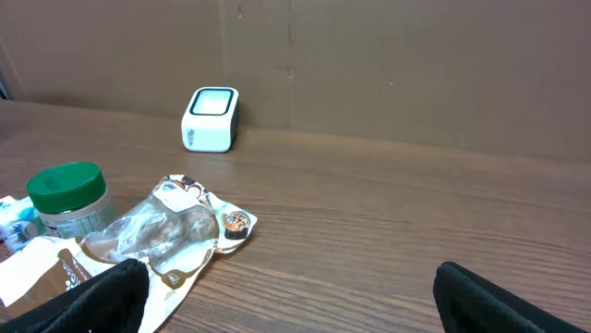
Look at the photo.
- If some code reports x(the round green lid) < x(the packet at (183,226)) for this photo, which way across the image, right or left, does its x-axis run?
A) left
B) right
- B)
- Packing a shelf left to right in the order shown in the photo, does the round green lid go in after or before the packet at (183,226)?
A) before
B) after
- A)
